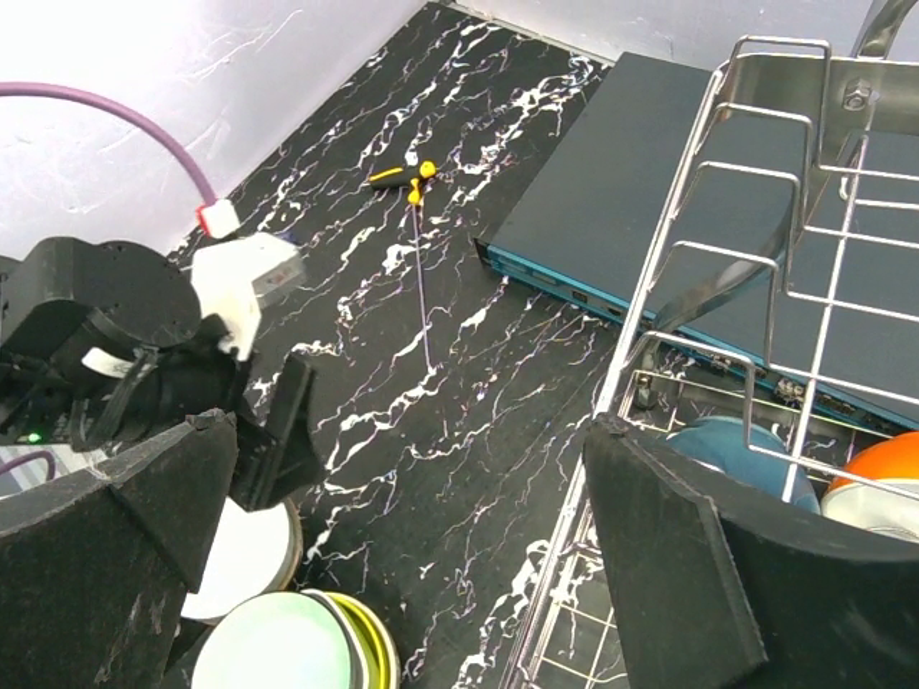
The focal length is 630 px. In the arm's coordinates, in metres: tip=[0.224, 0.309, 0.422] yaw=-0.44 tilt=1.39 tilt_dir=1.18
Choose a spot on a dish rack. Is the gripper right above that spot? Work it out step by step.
Dish rack: pixel (853, 96)
Spot straight below the gripper: (558, 611)
Error right in the image ≈ 0.148 m
Error up in the image ≈ 0.124 m
Image right, in the arm's axes = (cos(yaw), sin(yaw)) = (cos(-0.44), sin(-0.44)) = (0.905, -0.426)
Image up, in the arm's axes = (-sin(yaw), cos(yaw)) = (0.426, 0.905)
Move = error right * image right + error up * image up = 0.148 * (0.905, -0.426) + 0.124 * (0.426, 0.905) = (0.187, 0.049) m
Goal = tip + move = (0.224, 0.309) + (0.187, 0.049) = (0.411, 0.358) m
Distance to move = sqrt(0.187^2 + 0.049^2) = 0.193 m
Lined up (within 0.02 m)? 0.193 >= 0.02, so no
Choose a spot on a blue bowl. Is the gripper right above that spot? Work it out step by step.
Blue bowl: pixel (708, 441)
Spot straight below the gripper: (558, 611)
Error right in the image ≈ 0.113 m
Error up in the image ≈ 0.081 m
Image right, in the arm's axes = (cos(yaw), sin(yaw)) = (cos(-0.44), sin(-0.44)) = (0.905, -0.426)
Image up, in the arm's axes = (-sin(yaw), cos(yaw)) = (0.426, 0.905)
Move = error right * image right + error up * image up = 0.113 * (0.905, -0.426) + 0.081 * (0.426, 0.905) = (0.137, 0.025) m
Goal = tip + move = (0.224, 0.309) + (0.137, 0.025) = (0.361, 0.334) m
Distance to move = sqrt(0.137^2 + 0.025^2) = 0.139 m
Lined up (within 0.02 m)? 0.139 >= 0.02, so no
